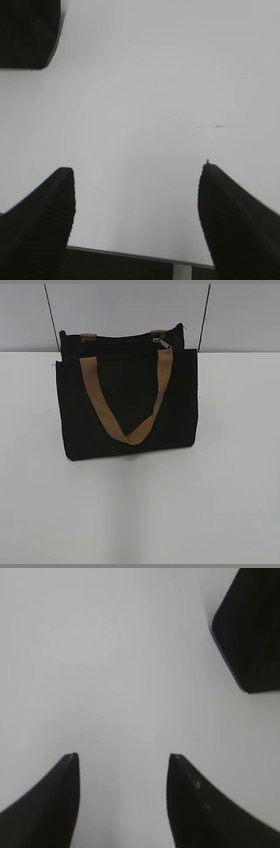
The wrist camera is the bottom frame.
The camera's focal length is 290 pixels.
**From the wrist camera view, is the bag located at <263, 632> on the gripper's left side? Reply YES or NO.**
NO.

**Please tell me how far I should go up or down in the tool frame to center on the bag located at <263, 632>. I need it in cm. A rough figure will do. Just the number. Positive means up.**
2

